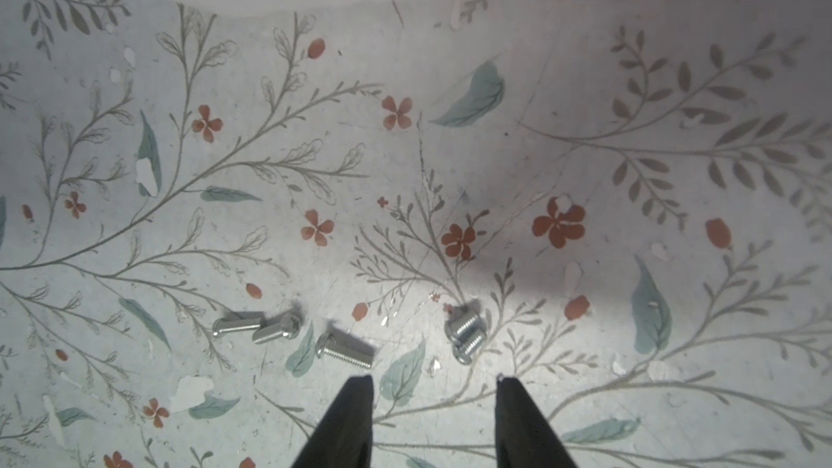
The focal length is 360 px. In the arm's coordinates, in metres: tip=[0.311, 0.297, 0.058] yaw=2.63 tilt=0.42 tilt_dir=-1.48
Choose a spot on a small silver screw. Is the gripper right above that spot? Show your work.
Small silver screw: at (459, 326)
Going straight down, the gripper lands at: (459, 328)
Gap right in the image ≈ 0.000 m
Gap up in the image ≈ 0.001 m
Image right, in the arm's axes = (cos(yaw), sin(yaw)) = (cos(2.63), sin(2.63)) = (-0.872, 0.490)
Image up, in the arm's axes = (-sin(yaw), cos(yaw)) = (-0.490, -0.872)
Move = gap right × image right + gap up × image up = 0.000 × (-0.872, 0.490) + 0.001 × (-0.490, -0.872) = (0.000, -0.001) m
Goal = tip + move = (0.311, 0.297) + (0.000, -0.001) = (0.311, 0.296) m
Length of the move = √(0.000² + (-0.001)²) = 0.001 m
Lined up (within 0.02 m)? 0.001 < 0.02, so yes
